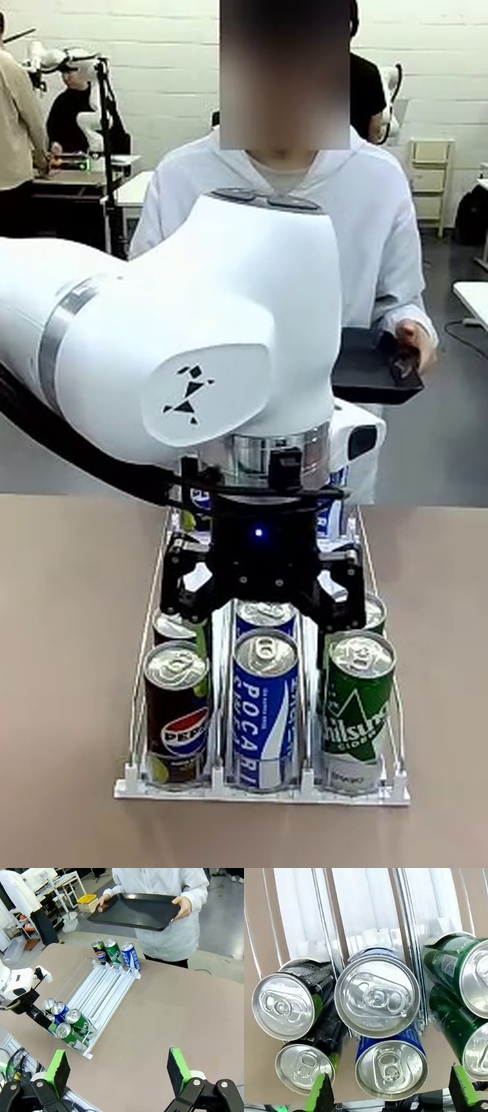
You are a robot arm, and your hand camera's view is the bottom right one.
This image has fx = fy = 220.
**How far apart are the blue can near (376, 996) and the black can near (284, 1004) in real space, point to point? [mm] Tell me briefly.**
About 69 mm, straight-line.

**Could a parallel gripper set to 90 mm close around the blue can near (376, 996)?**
yes

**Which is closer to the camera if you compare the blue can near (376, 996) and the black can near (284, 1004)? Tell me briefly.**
It's the blue can.

